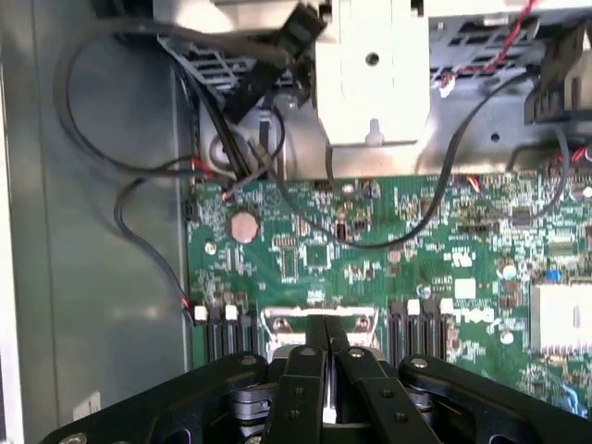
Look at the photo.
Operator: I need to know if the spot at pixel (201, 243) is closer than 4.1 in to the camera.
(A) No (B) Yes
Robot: (A) No
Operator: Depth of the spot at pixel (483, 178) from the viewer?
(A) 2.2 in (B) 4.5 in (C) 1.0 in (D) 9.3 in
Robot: (D) 9.3 in
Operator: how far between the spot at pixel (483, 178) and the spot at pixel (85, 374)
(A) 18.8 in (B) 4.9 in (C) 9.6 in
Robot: (C) 9.6 in
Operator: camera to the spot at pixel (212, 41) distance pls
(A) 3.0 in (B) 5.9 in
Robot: (B) 5.9 in
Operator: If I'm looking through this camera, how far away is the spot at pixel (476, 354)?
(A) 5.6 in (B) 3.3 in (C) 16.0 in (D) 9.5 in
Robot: (D) 9.5 in
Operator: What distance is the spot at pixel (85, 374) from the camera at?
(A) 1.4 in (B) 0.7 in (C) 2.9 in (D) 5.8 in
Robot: (D) 5.8 in
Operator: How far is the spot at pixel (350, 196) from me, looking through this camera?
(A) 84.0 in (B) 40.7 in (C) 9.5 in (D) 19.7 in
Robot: (C) 9.5 in
